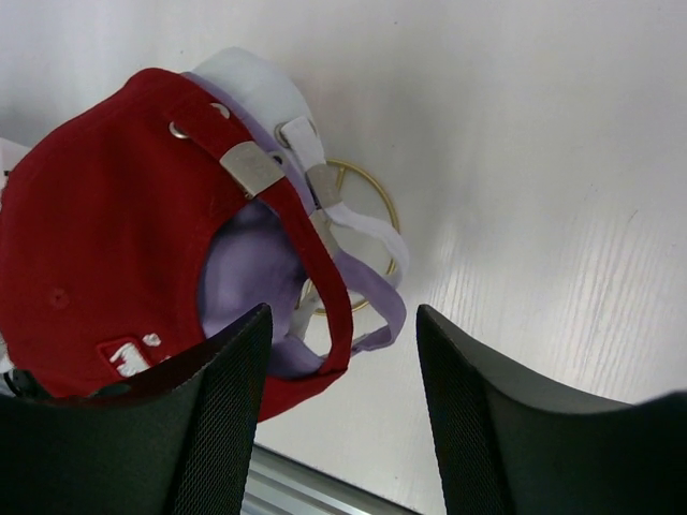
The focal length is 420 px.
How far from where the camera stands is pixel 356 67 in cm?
35.7

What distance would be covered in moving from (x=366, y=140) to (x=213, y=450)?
31.3 cm

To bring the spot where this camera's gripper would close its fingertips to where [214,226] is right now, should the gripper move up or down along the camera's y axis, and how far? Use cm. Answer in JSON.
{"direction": "up", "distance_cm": 2.9}

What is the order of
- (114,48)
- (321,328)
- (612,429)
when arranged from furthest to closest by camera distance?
(114,48) → (321,328) → (612,429)

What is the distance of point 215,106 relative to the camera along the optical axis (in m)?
0.164

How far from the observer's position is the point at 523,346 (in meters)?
0.332

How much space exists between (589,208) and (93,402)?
0.326 m

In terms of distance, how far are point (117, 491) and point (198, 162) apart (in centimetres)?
12.2

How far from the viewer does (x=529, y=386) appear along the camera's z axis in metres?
0.077

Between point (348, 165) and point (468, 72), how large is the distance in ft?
0.396

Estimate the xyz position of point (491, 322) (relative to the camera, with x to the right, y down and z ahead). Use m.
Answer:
(0.115, 0.050, 0.339)

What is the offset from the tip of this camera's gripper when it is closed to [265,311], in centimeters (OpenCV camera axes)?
(-2.6, 0.0, -1.1)

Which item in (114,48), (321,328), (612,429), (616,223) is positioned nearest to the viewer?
(612,429)

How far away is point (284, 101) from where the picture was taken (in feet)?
0.635

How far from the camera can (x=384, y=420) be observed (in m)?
0.387

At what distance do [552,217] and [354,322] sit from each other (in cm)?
18.6

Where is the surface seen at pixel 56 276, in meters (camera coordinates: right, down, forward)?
(-0.107, 0.006, 0.153)

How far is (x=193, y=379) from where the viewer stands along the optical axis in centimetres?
8.1

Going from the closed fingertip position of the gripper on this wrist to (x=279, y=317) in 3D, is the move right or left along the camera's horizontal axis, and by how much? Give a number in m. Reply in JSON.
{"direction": "left", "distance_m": 0.028}

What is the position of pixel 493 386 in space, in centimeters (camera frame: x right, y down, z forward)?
(2.7, 2.3, 7.7)

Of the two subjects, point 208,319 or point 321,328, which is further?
point 321,328

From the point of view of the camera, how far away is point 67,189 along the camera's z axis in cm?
15.2

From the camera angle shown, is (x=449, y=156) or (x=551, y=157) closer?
(x=551, y=157)

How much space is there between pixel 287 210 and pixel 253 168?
20 millimetres

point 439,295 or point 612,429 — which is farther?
point 439,295

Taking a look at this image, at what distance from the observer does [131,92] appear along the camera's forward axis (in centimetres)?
16.5

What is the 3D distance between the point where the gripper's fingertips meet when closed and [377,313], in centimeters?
23.2
